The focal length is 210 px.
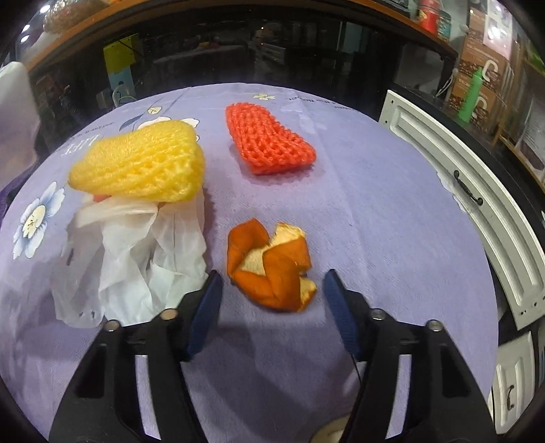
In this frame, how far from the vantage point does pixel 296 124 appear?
0.250 meters

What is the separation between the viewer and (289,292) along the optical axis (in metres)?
0.097

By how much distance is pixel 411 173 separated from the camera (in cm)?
20.0

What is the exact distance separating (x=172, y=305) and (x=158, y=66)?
1468 mm

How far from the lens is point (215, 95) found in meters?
0.334

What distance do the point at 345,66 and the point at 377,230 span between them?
4.395 ft

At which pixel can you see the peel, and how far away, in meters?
(269, 266), 0.104 meters

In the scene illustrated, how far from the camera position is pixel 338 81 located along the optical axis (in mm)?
1089

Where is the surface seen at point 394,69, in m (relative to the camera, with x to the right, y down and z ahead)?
(0.656, -0.812, 0.764)

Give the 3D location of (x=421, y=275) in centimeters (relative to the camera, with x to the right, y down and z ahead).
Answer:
(11.2, 4.2, 12.5)

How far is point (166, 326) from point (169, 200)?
2.28 inches

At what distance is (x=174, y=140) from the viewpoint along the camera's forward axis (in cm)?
9.8

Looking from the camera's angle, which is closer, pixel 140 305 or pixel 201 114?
pixel 140 305

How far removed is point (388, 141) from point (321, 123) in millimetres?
95

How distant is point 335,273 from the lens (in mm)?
110

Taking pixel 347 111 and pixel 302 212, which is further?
pixel 347 111

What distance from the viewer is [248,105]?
6.91 inches
